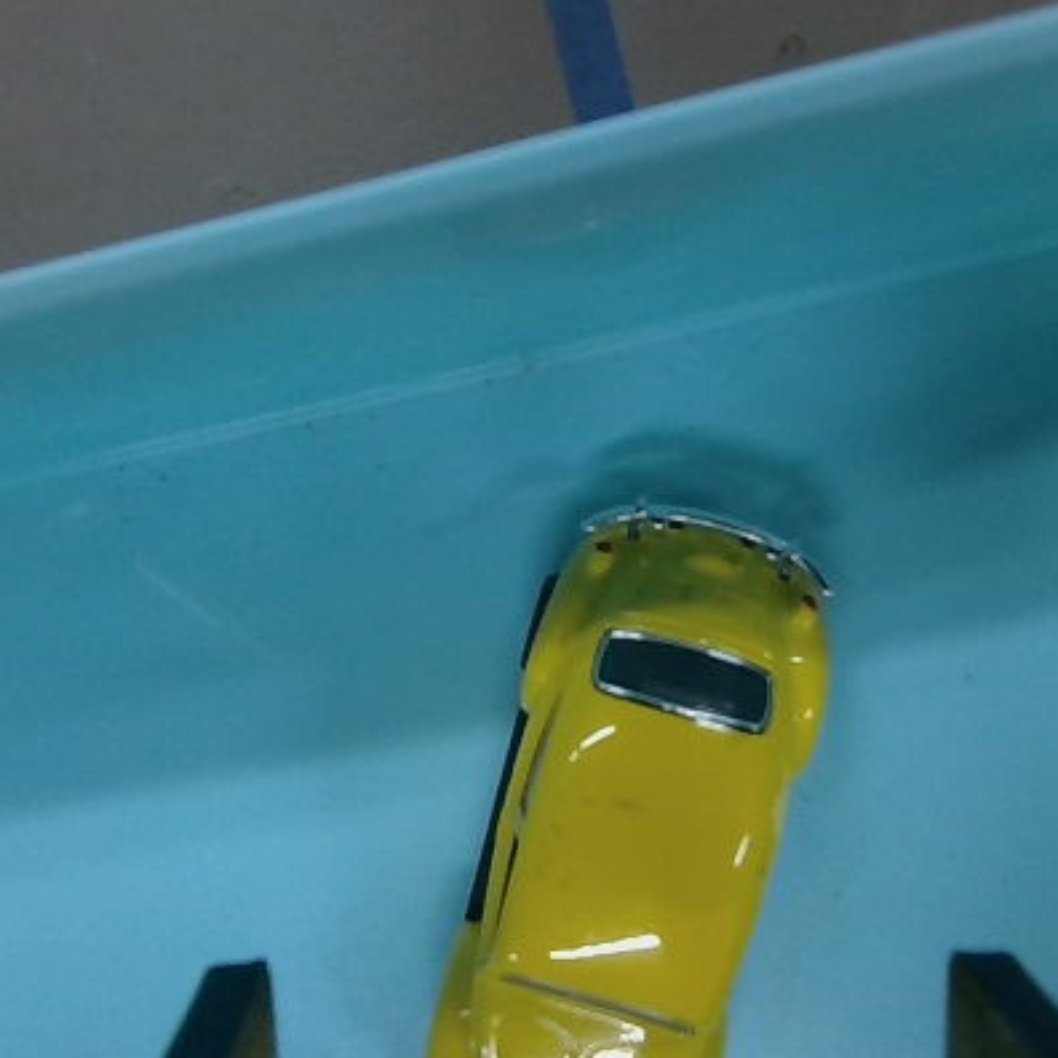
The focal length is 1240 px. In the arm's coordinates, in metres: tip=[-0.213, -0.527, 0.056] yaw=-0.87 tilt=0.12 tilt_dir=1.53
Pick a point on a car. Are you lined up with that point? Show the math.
Car: pixel (677, 642)
Where the gripper would land: (607, 936)
Error right in the image ≈ 0.011 m
Error up in the image ≈ 0.043 m
Image right, in the arm's axes = (cos(yaw), sin(yaw)) = (cos(-0.87), sin(-0.87)) = (0.645, -0.764)
Image up, in the arm's axes = (-sin(yaw), cos(yaw)) = (0.764, 0.645)
Move = error right × image right + error up × image up = 0.011 × (0.645, -0.764) + 0.043 × (0.764, 0.645) = (0.040, 0.019) m
Target = tip + move = (-0.213, -0.527) + (0.040, 0.019) = (-0.173, -0.508) m
Distance to move = √(0.040² + 0.019²) = 0.044 m
Lined up (within 0.02 m)? 0.044 ≥ 0.02, so no
